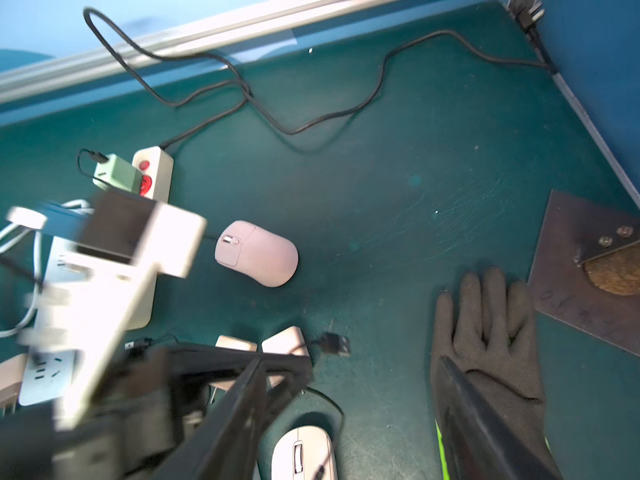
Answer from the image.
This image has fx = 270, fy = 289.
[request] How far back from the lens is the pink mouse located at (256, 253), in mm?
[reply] Roughly 339 mm from the viewpoint.
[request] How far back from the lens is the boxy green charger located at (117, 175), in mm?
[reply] Roughly 386 mm from the viewpoint.
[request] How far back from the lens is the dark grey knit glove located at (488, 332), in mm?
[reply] Roughly 263 mm from the viewpoint.
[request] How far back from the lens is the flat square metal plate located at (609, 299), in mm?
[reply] Roughly 256 mm from the viewpoint.
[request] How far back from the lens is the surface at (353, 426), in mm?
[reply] Roughly 280 mm from the viewpoint.
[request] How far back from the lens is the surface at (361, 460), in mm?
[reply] Roughly 270 mm from the viewpoint.
